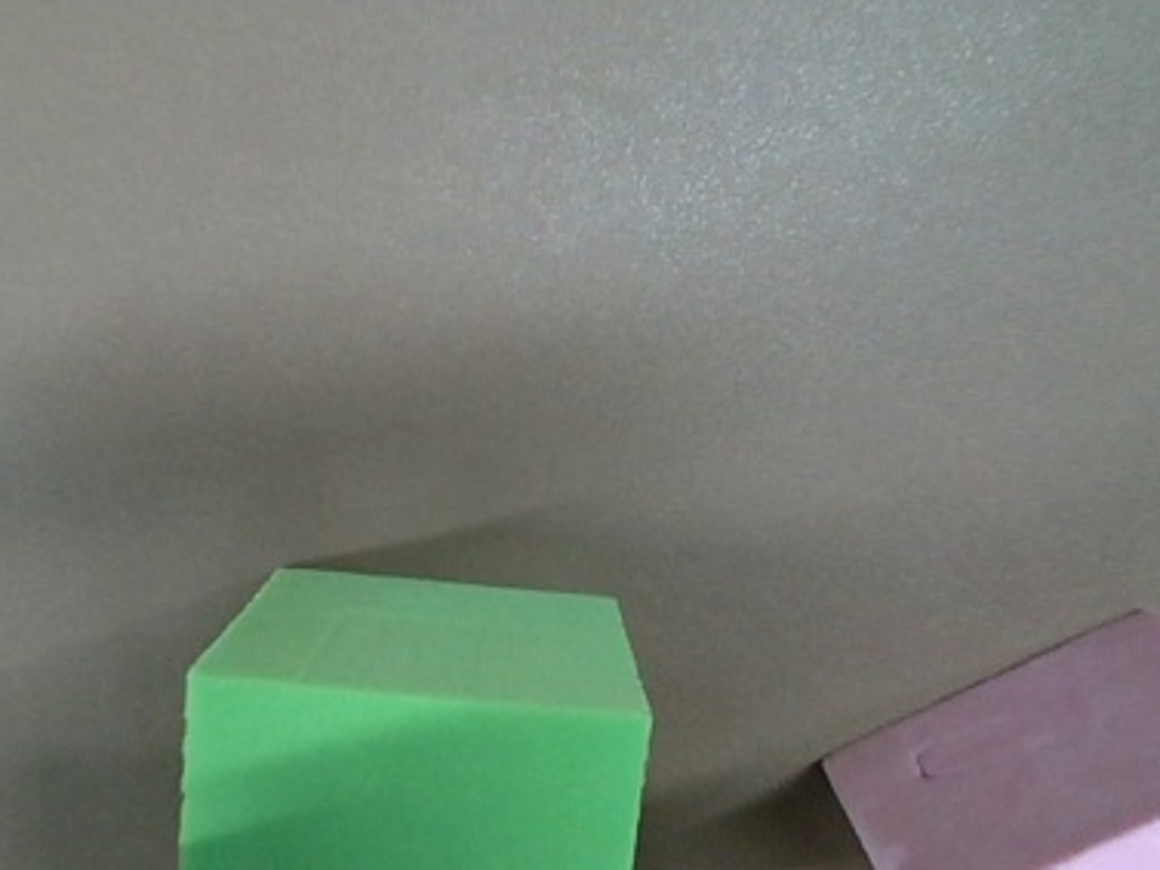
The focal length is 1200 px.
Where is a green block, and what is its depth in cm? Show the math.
Location: (413, 754)
Edges: (184, 821), (628, 864)
Size in pixels = sqrt((628 - 184)**2 + (864 - 821)**2) = 446 px
True size ~ 5.7 cm
Distance from the camera = focal length * true size / size in pixels = 1200 * 5.7 / 446 = 15.3 cm
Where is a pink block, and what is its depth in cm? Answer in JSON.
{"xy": [1158, 862], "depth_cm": 15.3}
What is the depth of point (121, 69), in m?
0.193
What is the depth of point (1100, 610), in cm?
20.5
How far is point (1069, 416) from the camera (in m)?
0.199
